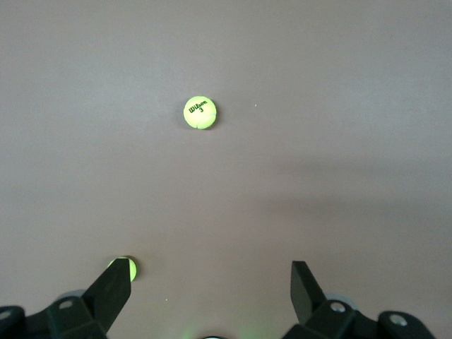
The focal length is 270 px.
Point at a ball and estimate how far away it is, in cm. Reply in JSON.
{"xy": [200, 109], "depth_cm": 56.1}
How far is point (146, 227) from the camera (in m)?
0.670
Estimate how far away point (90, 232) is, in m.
0.676
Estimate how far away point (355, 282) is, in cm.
67.9
